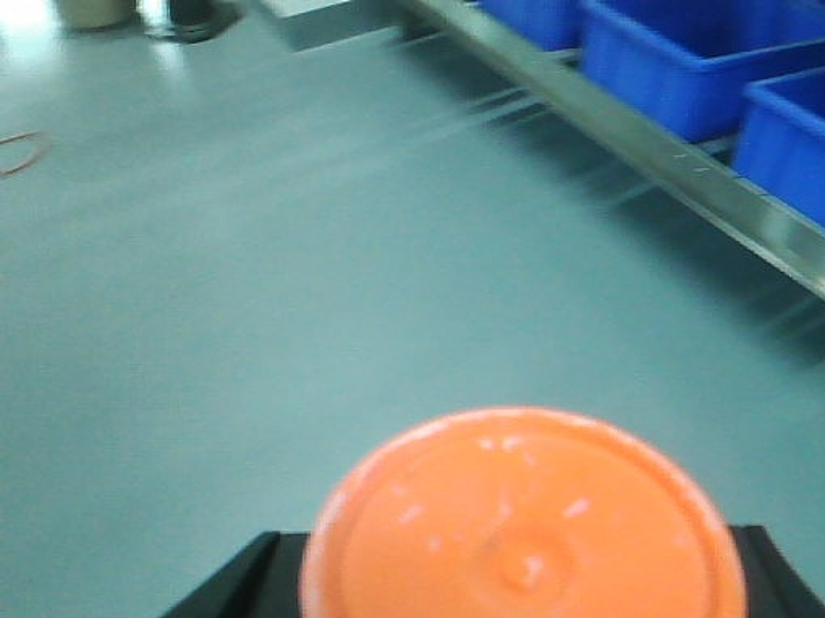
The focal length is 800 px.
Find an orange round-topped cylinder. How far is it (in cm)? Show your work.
Location: (521, 567)
Edge pixels: (300, 592), (746, 592)
Span in pixels = 746 - 300 = 446 px
True span ≈ 4.8 cm
Depth = focal length * true span / span in pixels = 800 * 4.8 / 446 = 8.6 cm
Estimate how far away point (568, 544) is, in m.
0.090
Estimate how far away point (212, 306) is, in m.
1.647
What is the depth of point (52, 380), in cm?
149.7
